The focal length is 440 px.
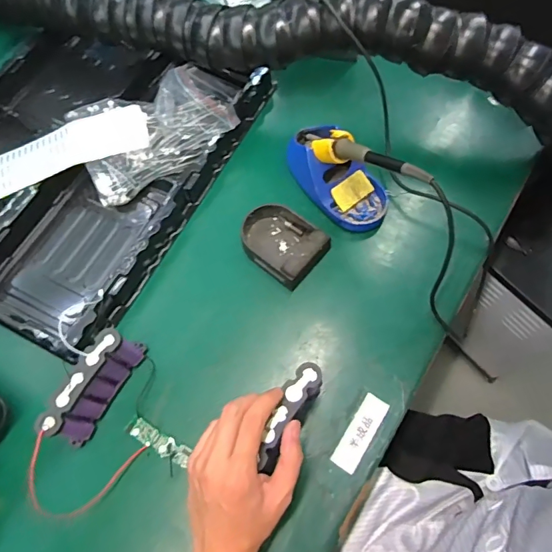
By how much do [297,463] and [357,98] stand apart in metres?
0.528

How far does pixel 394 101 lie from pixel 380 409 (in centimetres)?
46.9

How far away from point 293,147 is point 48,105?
1.251 feet

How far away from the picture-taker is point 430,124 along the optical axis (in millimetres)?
668

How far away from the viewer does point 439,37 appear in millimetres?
513

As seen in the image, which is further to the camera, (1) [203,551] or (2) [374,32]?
(2) [374,32]

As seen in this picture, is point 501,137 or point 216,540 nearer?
point 216,540

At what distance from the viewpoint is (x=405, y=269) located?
0.552 meters

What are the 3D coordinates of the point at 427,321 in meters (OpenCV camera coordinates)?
(0.181, 0.054, 0.524)

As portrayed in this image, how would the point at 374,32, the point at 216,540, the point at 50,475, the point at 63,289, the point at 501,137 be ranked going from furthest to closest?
the point at 501,137 > the point at 63,289 > the point at 374,32 > the point at 50,475 > the point at 216,540

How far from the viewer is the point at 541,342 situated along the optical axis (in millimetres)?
1199

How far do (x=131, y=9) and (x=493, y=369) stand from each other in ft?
3.931

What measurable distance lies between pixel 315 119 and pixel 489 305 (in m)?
0.604

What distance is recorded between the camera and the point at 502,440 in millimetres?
608

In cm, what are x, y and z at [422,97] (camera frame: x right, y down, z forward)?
(22.4, -27.3, 66.5)

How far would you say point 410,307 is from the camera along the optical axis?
21.17 inches

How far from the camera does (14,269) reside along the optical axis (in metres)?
0.574

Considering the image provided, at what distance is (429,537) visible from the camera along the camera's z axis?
20.82 inches

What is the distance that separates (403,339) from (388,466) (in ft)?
0.573

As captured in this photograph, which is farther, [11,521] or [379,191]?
[379,191]

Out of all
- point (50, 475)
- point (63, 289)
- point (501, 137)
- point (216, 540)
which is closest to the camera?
point (216, 540)

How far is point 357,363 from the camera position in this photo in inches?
19.70

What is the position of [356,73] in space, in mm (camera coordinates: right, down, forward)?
(121, -304, 655)
